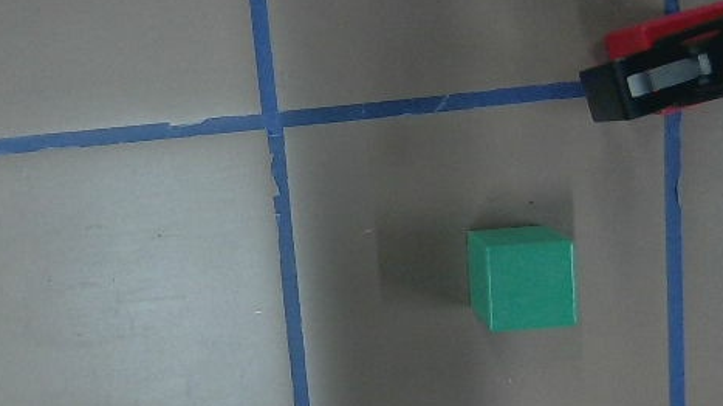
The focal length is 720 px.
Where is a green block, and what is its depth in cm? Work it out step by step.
Location: (524, 275)
Endpoints: (519, 228), (526, 329)
Size in pixels = sqrt((526 - 519)^2 + (329 - 228)^2) = 101 px
Physical size: about 5.8 cm
Distance from the camera = focal length * physical size / size in pixels = 720 * 5.8 / 101 = 41.3 cm
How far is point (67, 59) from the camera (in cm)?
43.3
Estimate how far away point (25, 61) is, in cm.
43.4
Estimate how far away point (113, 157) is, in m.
0.44
